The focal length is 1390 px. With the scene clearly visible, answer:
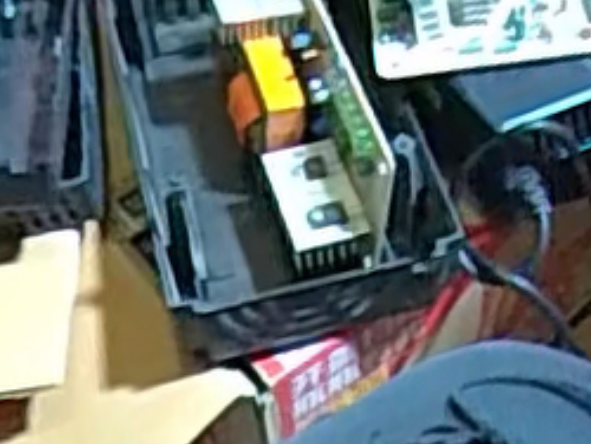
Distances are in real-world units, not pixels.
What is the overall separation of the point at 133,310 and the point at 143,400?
4.2cm

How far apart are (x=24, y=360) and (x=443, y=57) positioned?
21.9cm

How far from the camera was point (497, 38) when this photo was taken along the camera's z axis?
606 mm

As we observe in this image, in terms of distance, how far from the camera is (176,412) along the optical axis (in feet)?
1.98

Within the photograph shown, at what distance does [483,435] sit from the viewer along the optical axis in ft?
1.14

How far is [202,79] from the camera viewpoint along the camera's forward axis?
2.241 feet

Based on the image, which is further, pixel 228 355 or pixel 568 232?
pixel 568 232

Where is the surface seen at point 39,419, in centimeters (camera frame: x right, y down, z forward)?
(-11.0, 8.4, 61.5)

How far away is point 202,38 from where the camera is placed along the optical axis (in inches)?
27.77

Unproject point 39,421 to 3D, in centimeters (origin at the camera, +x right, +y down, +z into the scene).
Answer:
(-11.0, 8.5, 61.5)

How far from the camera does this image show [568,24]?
606 millimetres

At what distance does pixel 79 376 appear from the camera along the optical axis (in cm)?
61.4

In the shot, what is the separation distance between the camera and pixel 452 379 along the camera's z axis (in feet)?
1.21

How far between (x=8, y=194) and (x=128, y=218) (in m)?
0.10

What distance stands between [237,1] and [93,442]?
205mm

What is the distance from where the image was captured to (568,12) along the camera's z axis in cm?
60.9

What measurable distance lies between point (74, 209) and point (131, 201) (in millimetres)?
68

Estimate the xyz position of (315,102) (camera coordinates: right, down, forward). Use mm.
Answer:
(9, -52, 601)

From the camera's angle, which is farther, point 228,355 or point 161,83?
point 161,83

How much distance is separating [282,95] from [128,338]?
0.12 metres
